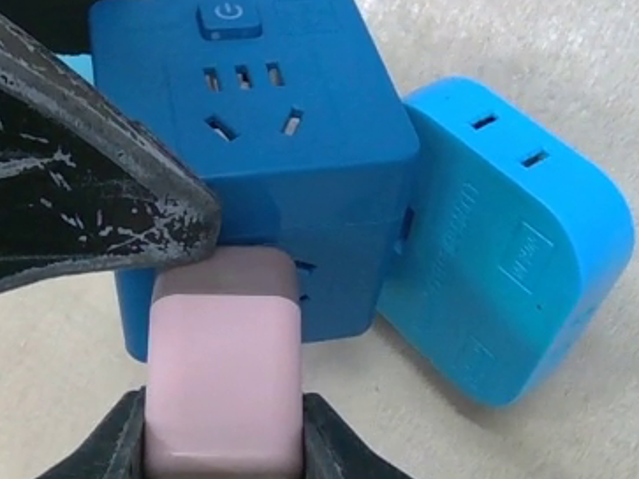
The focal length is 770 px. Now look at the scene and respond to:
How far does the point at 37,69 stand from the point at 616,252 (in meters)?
0.10

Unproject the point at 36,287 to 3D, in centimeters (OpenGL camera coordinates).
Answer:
(-10.3, -1.8, -26.7)

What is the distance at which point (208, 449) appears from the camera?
0.11 metres

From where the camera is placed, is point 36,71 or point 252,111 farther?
point 252,111

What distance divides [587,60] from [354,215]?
0.311 feet

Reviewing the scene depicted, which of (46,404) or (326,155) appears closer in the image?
(326,155)

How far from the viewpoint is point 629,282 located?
19.1cm

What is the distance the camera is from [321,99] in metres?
0.15

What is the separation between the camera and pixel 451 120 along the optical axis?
0.500 ft

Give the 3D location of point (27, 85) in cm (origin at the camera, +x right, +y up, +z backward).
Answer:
(-3.8, 2.0, -9.7)

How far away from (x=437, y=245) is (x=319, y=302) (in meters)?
0.03

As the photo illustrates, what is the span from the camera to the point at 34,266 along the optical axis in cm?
11.8

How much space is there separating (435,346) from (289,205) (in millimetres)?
61

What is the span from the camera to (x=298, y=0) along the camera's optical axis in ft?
0.55

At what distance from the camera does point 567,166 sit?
0.15 metres

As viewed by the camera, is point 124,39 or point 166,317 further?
point 124,39

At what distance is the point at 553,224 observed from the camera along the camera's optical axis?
0.461 ft

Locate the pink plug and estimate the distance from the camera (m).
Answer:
[222,358], 0.125 m
